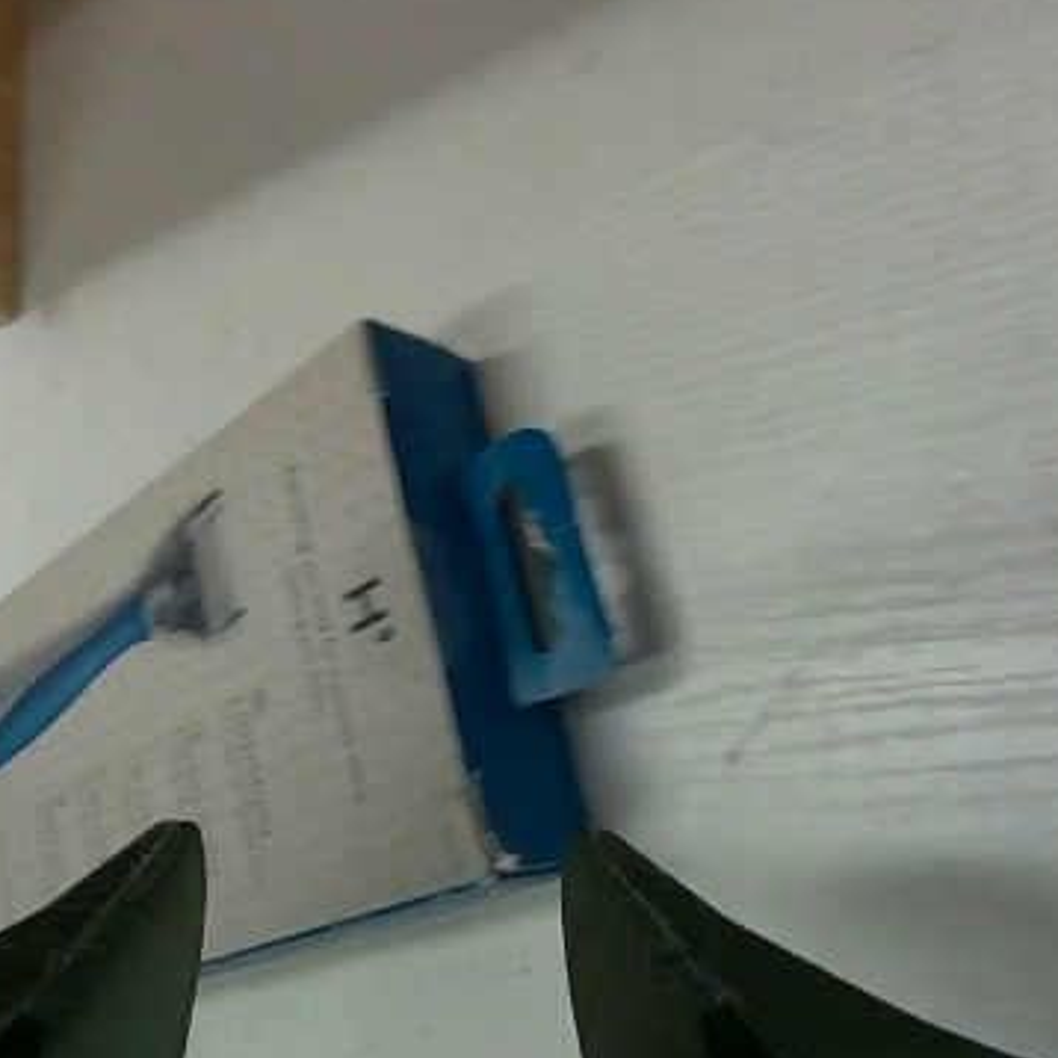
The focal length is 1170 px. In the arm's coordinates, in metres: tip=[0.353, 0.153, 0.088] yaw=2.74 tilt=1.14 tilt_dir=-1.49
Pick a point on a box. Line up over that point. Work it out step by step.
Box: pixel (267, 657)
Going straight down, the gripper lands at: (703, 811)
Offset right in the image ≈ -0.077 m
Offset up in the image ≈ 0.030 m
Image right, in the arm's axes = (cos(yaw), sin(yaw)) = (cos(2.74), sin(2.74)) = (-0.920, 0.391)
Image up, in the arm's axes = (-sin(yaw), cos(yaw)) = (-0.391, -0.920)
Move = offset right × image right + offset up × image up = -0.077 × (-0.920, 0.391) + 0.030 × (-0.391, -0.920) = (0.059, -0.058) m
Target = tip + move = (0.353, 0.153) + (0.059, -0.058) = (0.412, 0.095) m
Length of the move = √(0.059² + (-0.058)²) = 0.083 m
Lined up before moving (within 0.02 m)? 0.083 ≥ 0.02, so no
